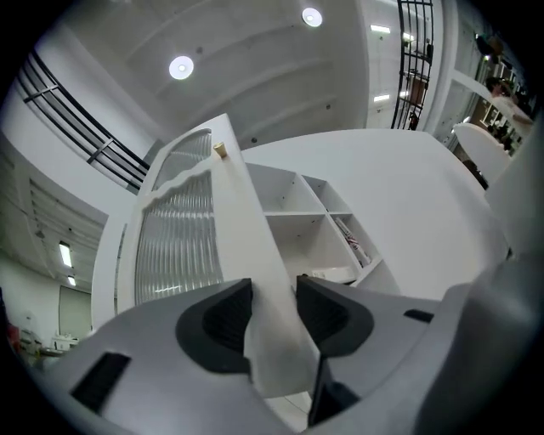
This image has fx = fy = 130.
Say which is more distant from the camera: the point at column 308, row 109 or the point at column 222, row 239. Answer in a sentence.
Between the point at column 222, row 239 and the point at column 308, row 109, the one that lies farther from the camera is the point at column 308, row 109.
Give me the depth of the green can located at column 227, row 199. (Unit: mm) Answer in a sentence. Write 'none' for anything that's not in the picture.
none
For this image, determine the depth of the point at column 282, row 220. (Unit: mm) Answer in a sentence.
In camera coordinates, the point at column 282, row 220 has a depth of 474 millimetres.
